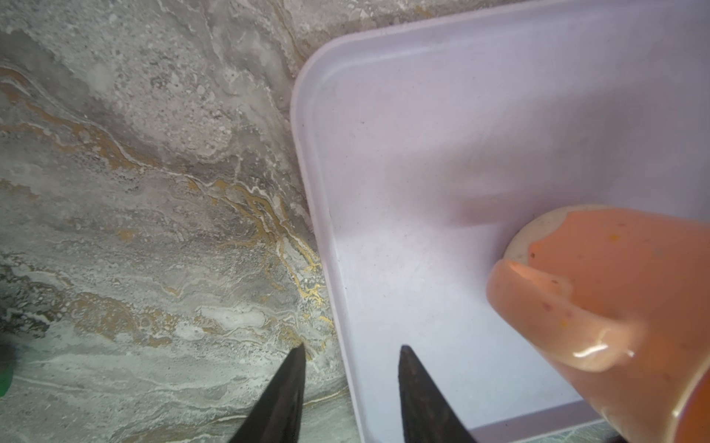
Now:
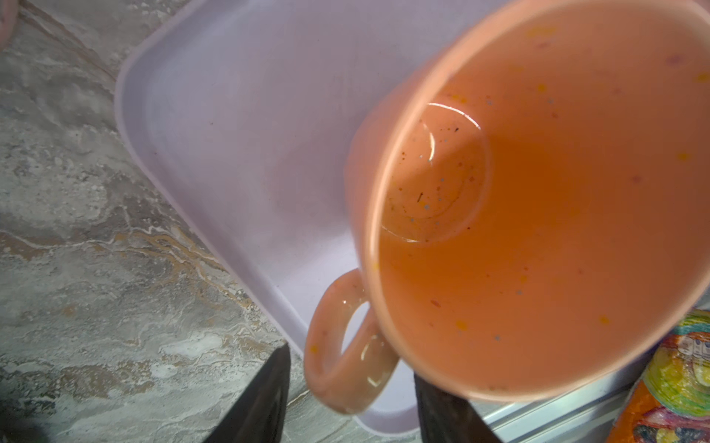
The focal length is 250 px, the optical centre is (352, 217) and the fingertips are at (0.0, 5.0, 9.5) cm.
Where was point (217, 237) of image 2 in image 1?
[321, 222]
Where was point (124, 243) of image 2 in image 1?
[221, 191]
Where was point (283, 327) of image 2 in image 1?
[341, 329]
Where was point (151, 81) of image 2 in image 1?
[334, 66]
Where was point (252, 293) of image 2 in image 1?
[331, 287]
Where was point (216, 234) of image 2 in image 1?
[321, 219]
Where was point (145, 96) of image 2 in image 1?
[323, 75]
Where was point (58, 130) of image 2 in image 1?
[217, 62]
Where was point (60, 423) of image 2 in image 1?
[41, 351]
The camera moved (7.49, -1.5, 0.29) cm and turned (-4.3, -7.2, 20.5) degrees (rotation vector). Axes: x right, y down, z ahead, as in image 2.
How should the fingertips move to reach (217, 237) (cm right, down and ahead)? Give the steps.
Match in image 1: (321, 222)
Lens distortion: small
Corrected for the turn = (321, 222) rotated by (4.3, 7.2, -20.5) degrees = (352, 209)
Disparity in x = 352 - 217 = 135 px
Pixels from centre = 352 - 352 = 0 px
Depth = (focal length × move right - pixels from centre × move ahead) / disparity = (250 × 7.49 - 0 × 0.29) / 135 = (1872.5 - 0) / 135 = 1872.5 / 135 = 13.9 cm
Right of the camera = (x - centre x) × depth / focal length = (217 - 352) × 13.9 / 250 = -7.5 cm
Down from the camera = (y - centre y) × depth / focal length = (237 - 217) × 13.9 / 250 = 1.1 cm
Offset = (right, down, depth) - fingertips = (-7.5, 1.1, 13.9) - (0.0, 5.0, 9.5) = (-7.5, -3.9, 4.4) cm
Between the fingers? no
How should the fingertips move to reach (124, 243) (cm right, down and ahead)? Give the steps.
Match in image 1: (221, 191)
Lens distortion: small
Corrected for the turn = (221, 191) rotated by (4.3, 7.2, -20.5) degrees = (254, 214)
Disparity in x = 254 - 124 = 130 px
Pixels from centre = 254 - 352 = -98 px
Depth = (focal length × move right - pixels from centre × move ahead) / disparity = (250 × 7.49 - (-98) × 0.29) / 130 = (1872.5 - (-28.42)) / 130 = 1900.92 / 130 = 14.6 cm
Right of the camera = (x - centre x) × depth / focal length = (124 - 352) × 14.6 / 250 = -13.3 cm
Down from the camera = (y - centre y) × depth / focal length = (243 - 217) × 14.6 / 250 = 1.5 cm
Offset = (right, down, depth) - fingertips = (-13.3, 1.5, 14.6) - (0.0, 5.0, 9.5) = (-13.3, -3.5, 5.1) cm
Between the fingers? no
